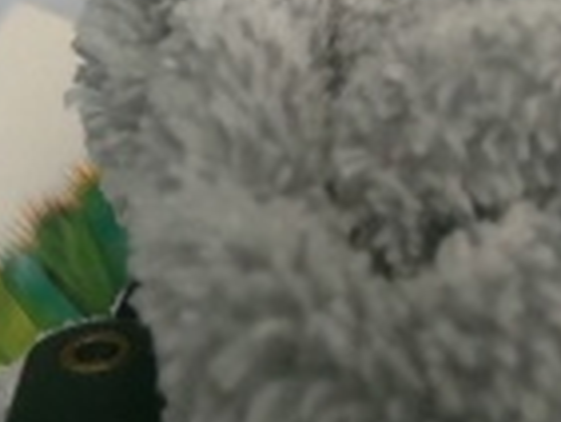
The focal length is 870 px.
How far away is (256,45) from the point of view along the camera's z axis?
71mm

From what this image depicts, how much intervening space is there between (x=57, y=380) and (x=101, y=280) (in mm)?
105

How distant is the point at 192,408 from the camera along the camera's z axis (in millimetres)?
65

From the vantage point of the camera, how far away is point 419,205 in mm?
63

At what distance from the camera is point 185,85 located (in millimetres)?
72

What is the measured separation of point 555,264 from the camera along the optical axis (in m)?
0.058

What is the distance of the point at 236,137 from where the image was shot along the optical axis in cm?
6.9

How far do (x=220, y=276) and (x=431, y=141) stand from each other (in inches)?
0.73

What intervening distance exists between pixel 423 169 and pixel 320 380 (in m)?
0.017

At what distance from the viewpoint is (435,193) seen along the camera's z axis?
0.062 meters

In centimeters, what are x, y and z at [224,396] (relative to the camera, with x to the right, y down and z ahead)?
(-0.4, 1.3, 6.3)

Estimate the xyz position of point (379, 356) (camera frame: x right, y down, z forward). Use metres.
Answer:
(0.007, 0.010, 0.060)

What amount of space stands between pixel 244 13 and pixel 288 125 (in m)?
0.011

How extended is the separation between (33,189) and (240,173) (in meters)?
0.127

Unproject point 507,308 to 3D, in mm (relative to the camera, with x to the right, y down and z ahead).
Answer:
(15, 6, 58)

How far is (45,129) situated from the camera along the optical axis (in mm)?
192

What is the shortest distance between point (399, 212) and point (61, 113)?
0.143 m

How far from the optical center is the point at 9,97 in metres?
0.194
